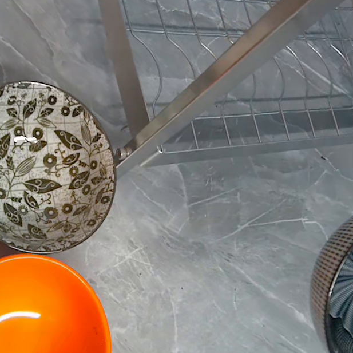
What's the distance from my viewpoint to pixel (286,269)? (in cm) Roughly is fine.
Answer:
44 cm
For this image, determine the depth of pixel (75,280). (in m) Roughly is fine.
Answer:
0.24 m
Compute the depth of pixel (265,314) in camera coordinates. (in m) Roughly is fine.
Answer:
0.40 m
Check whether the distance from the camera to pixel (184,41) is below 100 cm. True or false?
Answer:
true
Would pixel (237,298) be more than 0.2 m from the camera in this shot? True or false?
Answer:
true
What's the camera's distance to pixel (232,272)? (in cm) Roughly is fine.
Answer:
40 cm
